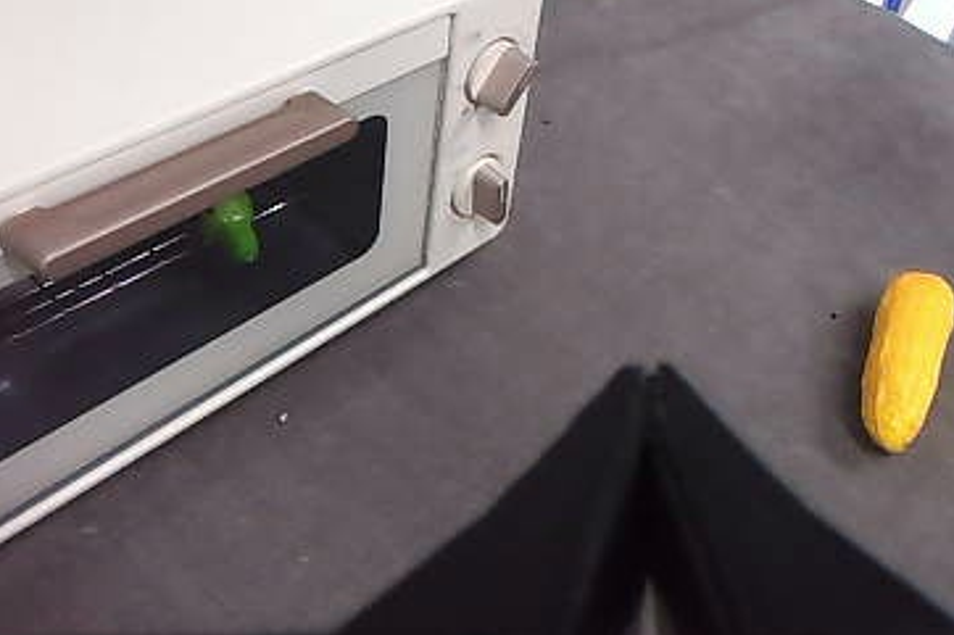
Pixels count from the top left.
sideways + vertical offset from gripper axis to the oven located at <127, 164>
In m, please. 0.189 m to the left, then 0.082 m down
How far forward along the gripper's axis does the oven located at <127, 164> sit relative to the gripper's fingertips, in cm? ~30.4 cm
